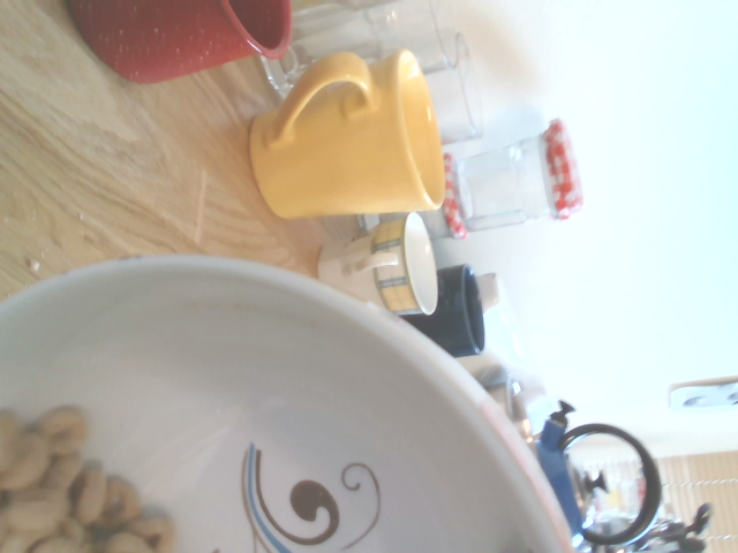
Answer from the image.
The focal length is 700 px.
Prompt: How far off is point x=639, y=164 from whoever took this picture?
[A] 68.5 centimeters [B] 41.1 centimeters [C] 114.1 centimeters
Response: [A] 68.5 centimeters

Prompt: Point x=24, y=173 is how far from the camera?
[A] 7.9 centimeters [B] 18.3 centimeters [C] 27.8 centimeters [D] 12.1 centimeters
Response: [C] 27.8 centimeters

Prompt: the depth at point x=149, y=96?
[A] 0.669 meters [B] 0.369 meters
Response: [B] 0.369 meters

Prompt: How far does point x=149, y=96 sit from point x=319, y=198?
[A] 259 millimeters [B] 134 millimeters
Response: [B] 134 millimeters

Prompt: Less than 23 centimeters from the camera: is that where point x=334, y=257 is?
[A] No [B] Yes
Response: [A] No

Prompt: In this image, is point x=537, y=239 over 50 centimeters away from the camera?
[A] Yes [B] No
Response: [A] Yes

